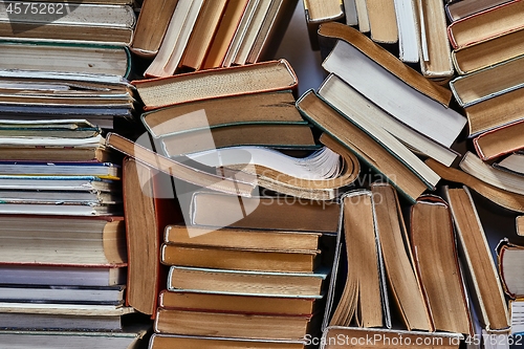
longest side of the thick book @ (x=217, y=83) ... 20 centimetres
